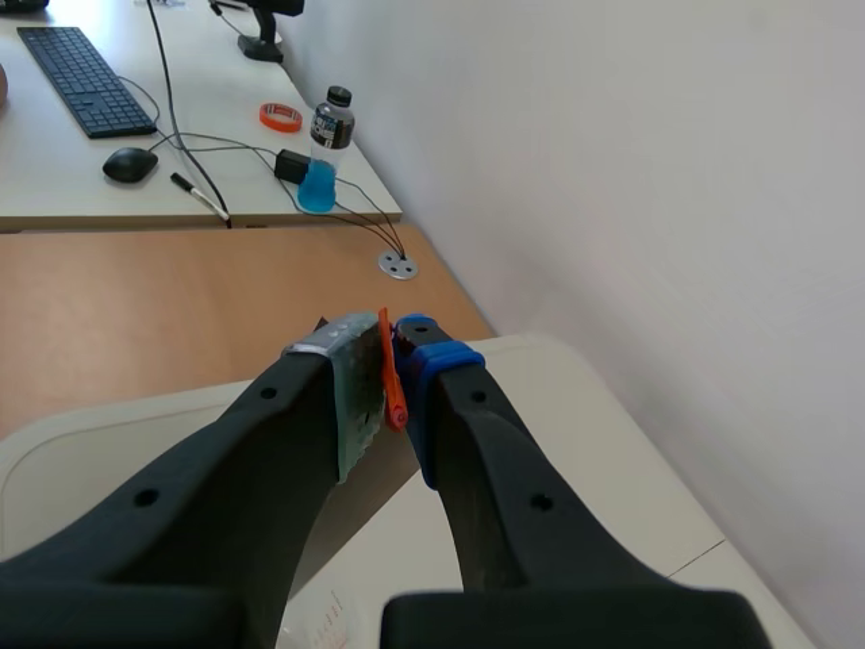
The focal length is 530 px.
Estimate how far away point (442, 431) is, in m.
0.097
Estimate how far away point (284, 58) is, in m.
1.493
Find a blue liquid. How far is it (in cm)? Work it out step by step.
Location: (316, 195)
Opposite edges: (316, 160), (316, 211)
Size in pixels = 211 - 160 = 51 px
True size ≈ 9.2 cm
Depth = focal length · true size / size in pixels = 530 · 9.2 / 51 = 95.6 cm
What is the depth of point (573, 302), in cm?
77.7
